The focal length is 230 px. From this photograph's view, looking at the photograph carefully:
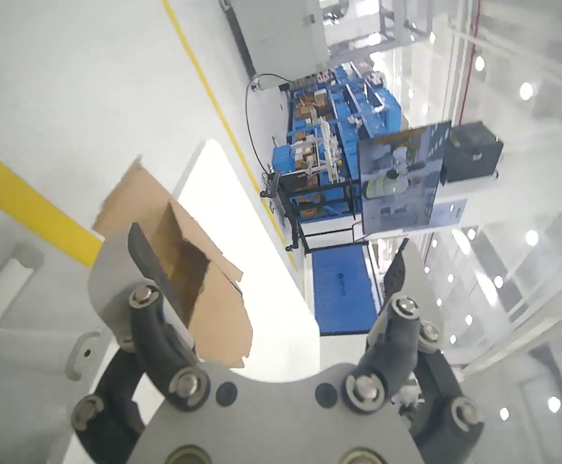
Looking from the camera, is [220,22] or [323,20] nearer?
[220,22]

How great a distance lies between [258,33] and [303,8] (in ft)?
1.734

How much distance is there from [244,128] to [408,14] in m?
2.219

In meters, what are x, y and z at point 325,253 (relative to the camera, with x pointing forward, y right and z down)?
(4.262, 0.806, 0.390)

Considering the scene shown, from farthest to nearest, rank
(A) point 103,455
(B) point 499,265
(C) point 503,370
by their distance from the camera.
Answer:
1. (C) point 503,370
2. (B) point 499,265
3. (A) point 103,455

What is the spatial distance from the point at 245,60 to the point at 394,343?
11.218 ft

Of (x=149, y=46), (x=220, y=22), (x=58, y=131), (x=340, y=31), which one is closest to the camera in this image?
(x=58, y=131)

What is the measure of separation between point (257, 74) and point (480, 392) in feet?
29.219

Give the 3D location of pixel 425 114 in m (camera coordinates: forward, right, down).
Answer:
(5.369, 3.424, -2.787)

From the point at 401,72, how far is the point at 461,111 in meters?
1.640

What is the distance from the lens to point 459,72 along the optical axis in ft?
14.180

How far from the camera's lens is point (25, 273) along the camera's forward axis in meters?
0.532

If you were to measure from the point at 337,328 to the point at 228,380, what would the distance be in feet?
12.013

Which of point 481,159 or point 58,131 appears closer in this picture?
point 58,131

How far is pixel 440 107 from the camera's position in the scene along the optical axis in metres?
4.912

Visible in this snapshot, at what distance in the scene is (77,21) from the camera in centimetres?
73.3

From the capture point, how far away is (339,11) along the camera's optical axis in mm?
2411

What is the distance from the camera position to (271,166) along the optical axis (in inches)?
121.47

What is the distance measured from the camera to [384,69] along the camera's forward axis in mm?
5333

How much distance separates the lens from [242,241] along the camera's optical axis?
1.341 feet

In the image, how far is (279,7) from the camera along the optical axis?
2245mm

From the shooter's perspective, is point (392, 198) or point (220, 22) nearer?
point (220, 22)

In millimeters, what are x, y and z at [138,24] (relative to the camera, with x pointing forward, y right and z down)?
(1046, -694, -1014)
